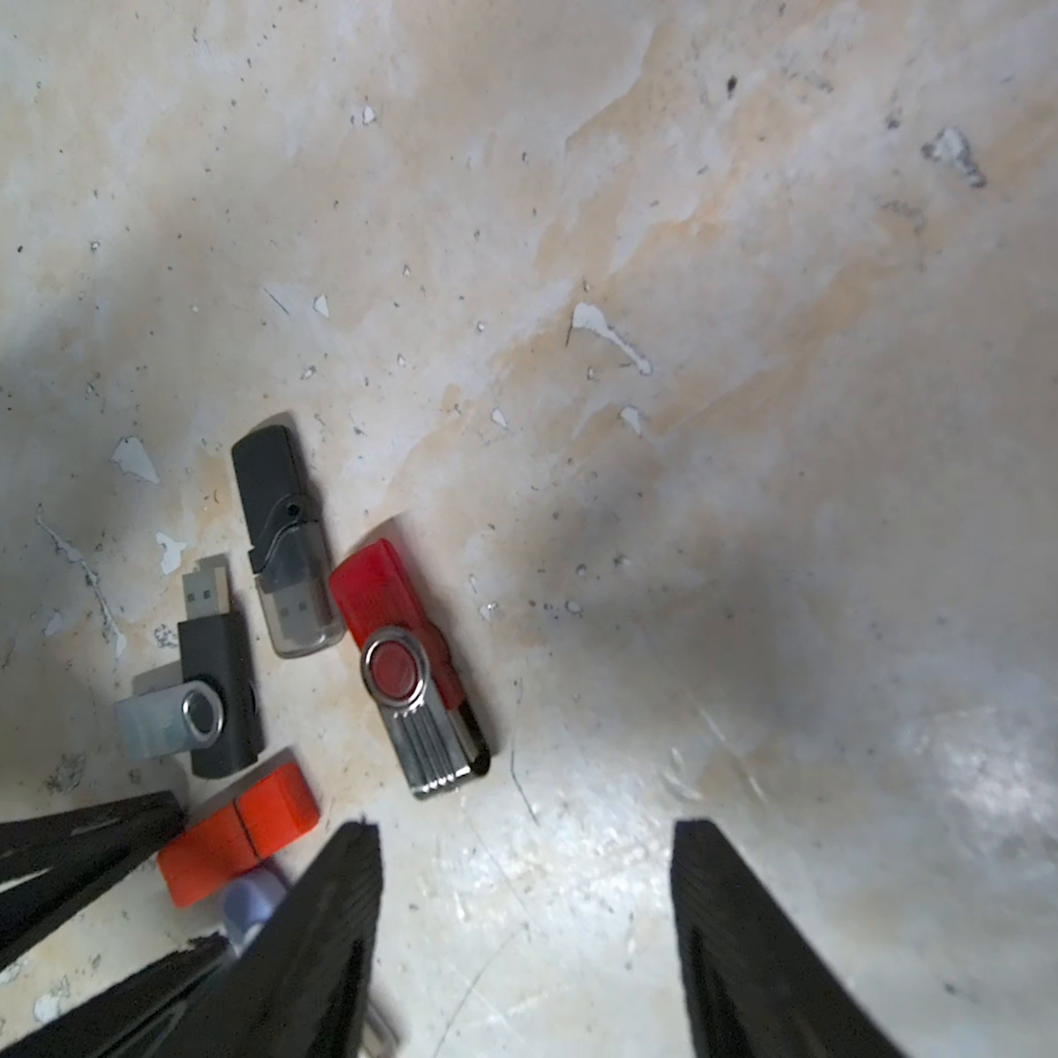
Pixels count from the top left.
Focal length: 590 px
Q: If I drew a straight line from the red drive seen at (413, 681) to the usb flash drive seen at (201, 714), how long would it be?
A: Around 7cm.
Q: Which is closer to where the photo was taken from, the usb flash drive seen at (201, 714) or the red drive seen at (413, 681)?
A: The red drive.
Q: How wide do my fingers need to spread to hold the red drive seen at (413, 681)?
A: Around 2cm.
